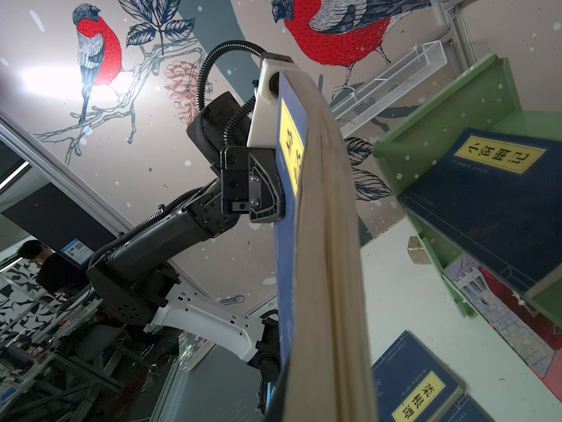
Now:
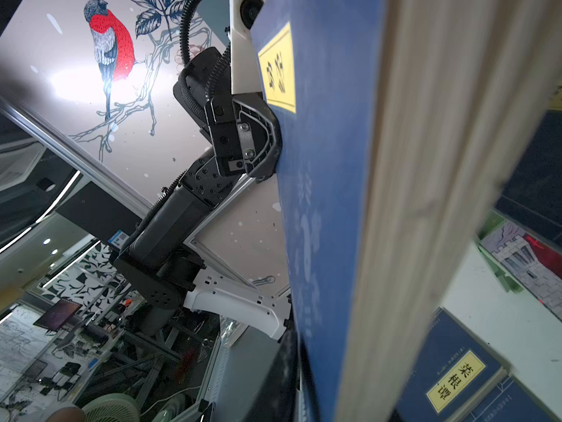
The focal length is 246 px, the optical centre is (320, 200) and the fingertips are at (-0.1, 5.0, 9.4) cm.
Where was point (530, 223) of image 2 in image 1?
[483, 258]
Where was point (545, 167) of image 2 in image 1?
[495, 215]
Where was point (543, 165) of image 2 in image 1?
[495, 213]
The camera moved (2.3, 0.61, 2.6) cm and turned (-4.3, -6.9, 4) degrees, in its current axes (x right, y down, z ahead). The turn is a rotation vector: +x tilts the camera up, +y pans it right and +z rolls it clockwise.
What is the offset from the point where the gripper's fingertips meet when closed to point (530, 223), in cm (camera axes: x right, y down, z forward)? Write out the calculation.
Same point in image 1: (483, 258)
Lens distortion: small
Corrected for the turn = (483, 258) rotated by (4.3, 6.9, -4) degrees = (530, 230)
Shift in y = 230 - 223 = 7 px, too small to triangulate
Estimated depth ~ 15.9 cm
Right of the camera = (x - centre x) * depth / focal length = (530 - 320) * 15.9 / 246 = 13.6 cm
Down from the camera = (y - centre y) * depth / focal length = (223 - 200) * 15.9 / 246 = 1.5 cm
Offset = (right, down, depth) - fingertips = (13.6, 1.5, 15.9) - (-0.1, 5.0, 9.4) = (13.7, -3.5, 6.5) cm
Between the fingers? no
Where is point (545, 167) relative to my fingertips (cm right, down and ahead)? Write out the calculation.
Same point in image 1: (495, 215)
Lens distortion: small, but non-square pixels can throw off triangulation
Estimated depth ~ 17.5 cm
Right of the camera = (x - centre x) * depth / focal length = (545 - 320) * 17.5 / 246 = 16.0 cm
Down from the camera = (y - centre y) * depth / focal length = (167 - 200) * 17.5 / 246 = -2.3 cm
Offset = (right, down, depth) - fingertips = (16.0, -2.3, 17.5) - (-0.1, 5.0, 9.4) = (16.1, -7.3, 8.1) cm
Between the fingers? no
